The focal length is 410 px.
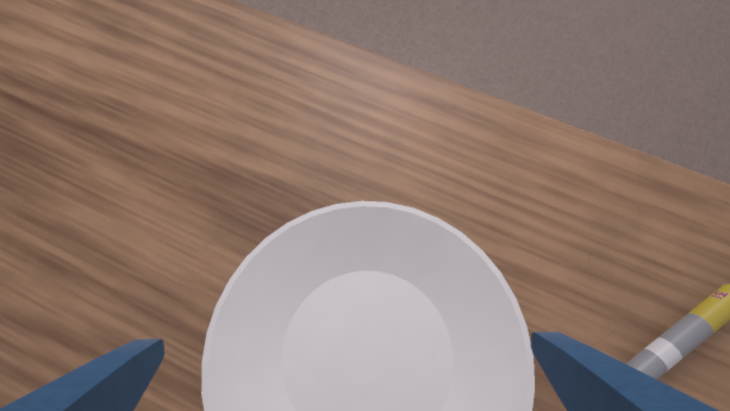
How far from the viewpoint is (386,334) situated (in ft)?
0.733

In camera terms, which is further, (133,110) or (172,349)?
(133,110)

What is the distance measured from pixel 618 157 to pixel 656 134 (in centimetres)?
117.2

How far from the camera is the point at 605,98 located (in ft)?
4.008

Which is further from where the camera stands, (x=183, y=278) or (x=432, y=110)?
(x=432, y=110)

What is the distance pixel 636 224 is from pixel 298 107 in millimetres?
218

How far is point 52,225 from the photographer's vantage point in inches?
9.90

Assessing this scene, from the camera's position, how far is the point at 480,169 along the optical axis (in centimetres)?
25.2

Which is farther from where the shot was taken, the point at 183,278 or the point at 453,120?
the point at 453,120

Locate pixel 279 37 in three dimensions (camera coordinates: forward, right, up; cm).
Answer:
(28.4, -6.0, 11.7)

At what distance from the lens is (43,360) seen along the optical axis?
23.0 centimetres

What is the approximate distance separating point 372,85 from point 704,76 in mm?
1429

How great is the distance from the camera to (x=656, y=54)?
4.126 feet

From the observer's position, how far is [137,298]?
9.35 inches

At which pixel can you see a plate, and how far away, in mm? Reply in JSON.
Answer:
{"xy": [367, 323], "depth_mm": 225}

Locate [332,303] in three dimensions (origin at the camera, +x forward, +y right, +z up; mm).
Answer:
(229, -18, -54)

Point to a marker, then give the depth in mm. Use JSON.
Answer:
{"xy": [691, 330], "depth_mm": 211}

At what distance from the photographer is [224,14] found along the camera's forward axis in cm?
29.1

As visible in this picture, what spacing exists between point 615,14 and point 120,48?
1.487m
